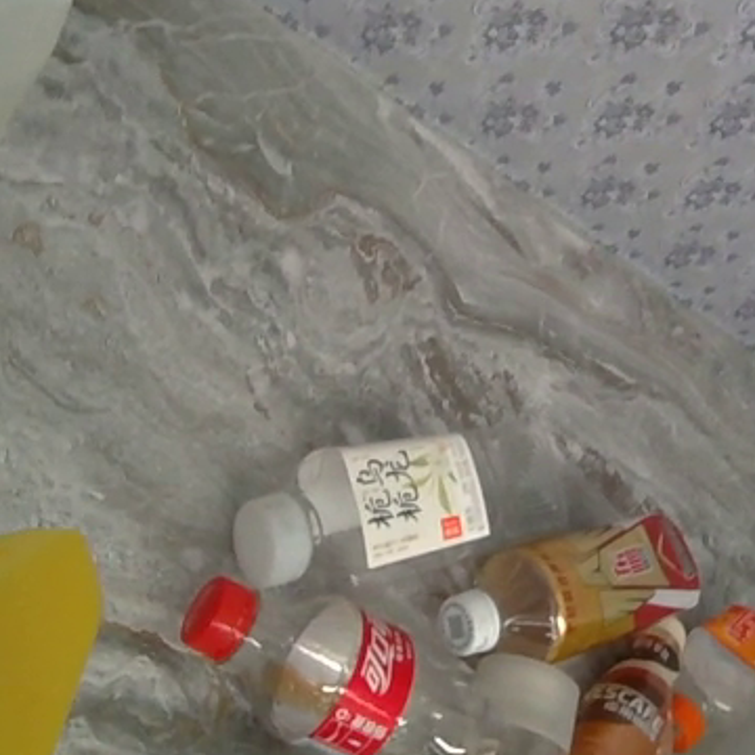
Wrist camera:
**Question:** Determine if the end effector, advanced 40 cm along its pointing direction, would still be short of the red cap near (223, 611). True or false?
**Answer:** false

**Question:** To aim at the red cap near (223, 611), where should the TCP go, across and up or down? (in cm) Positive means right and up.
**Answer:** -11.3, -19.8

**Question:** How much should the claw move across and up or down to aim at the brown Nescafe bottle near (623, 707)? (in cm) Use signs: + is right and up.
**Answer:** +7.0, -35.1

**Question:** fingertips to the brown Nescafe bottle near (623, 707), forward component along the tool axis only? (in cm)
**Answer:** 24.1

